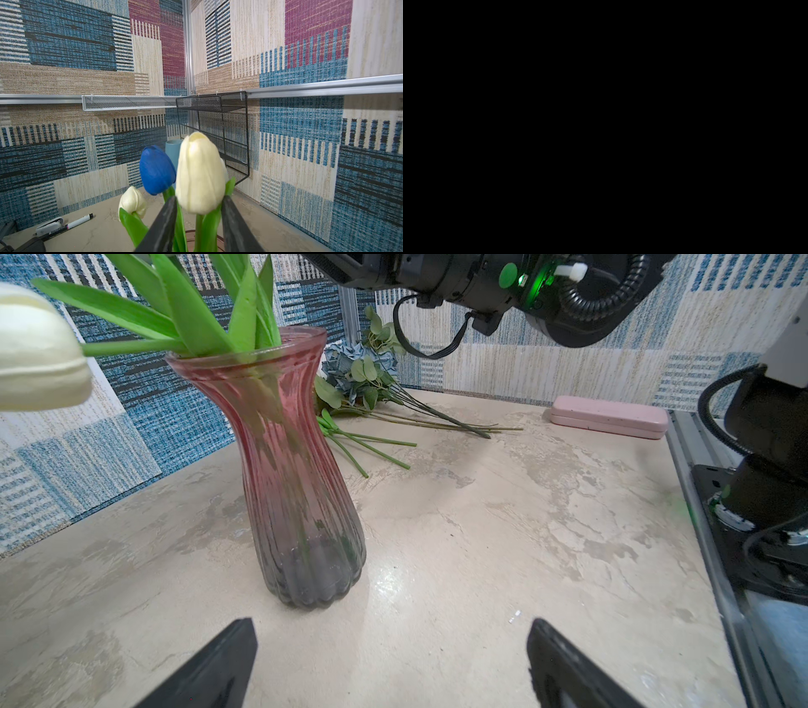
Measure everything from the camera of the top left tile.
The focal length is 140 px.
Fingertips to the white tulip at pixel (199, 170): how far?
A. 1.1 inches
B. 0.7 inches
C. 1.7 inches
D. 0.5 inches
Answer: A.
